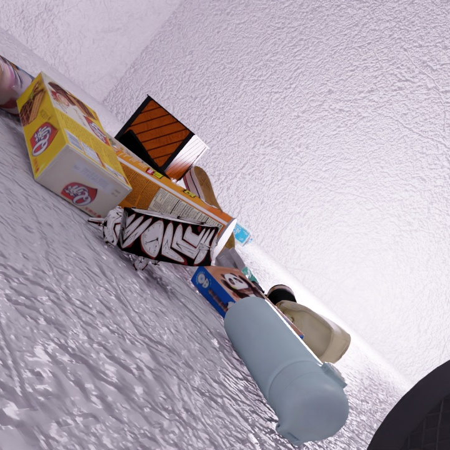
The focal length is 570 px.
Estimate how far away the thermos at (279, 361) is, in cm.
59.3
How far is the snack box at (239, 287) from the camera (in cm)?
79.0
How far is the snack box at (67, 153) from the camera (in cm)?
76.8
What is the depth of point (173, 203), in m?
0.796
